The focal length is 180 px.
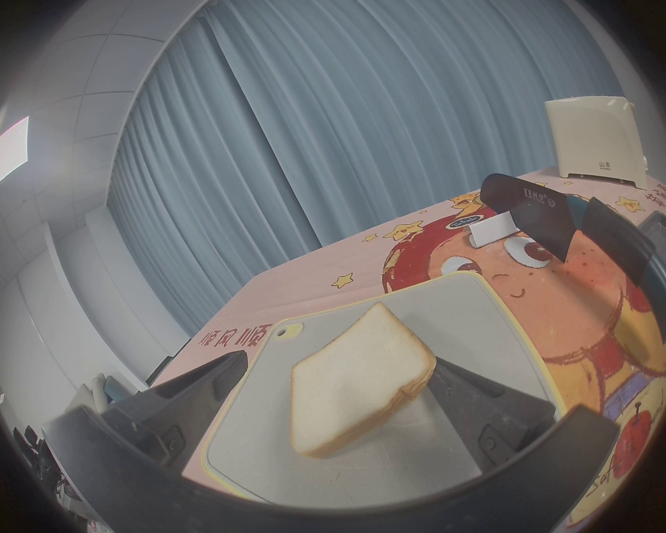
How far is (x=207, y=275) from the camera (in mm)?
1487

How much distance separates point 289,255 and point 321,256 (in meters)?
0.742

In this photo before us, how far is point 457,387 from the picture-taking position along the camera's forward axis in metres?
0.059

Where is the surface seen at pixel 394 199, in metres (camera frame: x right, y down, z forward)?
(0.308, -0.338, 0.842)

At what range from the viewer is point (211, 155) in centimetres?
93.2

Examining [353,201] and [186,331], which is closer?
[353,201]

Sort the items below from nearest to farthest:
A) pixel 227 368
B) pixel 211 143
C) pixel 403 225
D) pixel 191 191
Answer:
pixel 227 368
pixel 403 225
pixel 211 143
pixel 191 191

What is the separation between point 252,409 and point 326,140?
1.015 meters

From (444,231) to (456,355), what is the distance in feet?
0.706

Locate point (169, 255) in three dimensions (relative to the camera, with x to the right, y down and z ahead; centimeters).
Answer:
(-176.5, -11.7, 153.6)

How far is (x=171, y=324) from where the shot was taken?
2294 millimetres

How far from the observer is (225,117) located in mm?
786

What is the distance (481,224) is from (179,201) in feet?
6.004

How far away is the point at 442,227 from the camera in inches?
10.56

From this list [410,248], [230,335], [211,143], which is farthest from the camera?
[211,143]

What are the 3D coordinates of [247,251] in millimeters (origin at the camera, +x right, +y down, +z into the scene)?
(-627, -110, 1254)

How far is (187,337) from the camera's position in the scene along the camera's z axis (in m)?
2.455

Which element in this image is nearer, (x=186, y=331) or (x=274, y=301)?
(x=274, y=301)

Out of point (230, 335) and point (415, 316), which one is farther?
point (230, 335)

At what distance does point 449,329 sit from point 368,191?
886 millimetres

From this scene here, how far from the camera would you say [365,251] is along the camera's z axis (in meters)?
0.341

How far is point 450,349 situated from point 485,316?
3.9cm

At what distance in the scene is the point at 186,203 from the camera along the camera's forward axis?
116.2cm
